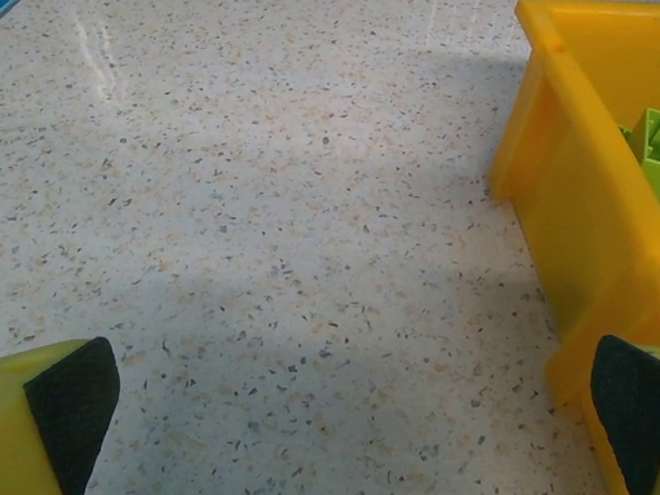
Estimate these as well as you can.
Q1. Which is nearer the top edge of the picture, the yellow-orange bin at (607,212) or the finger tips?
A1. The yellow-orange bin at (607,212)

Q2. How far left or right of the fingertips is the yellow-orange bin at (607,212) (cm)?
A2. Right by 6.5 cm

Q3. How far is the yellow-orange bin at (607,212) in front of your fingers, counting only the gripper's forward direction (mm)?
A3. 46 mm

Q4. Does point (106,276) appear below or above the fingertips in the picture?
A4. Above

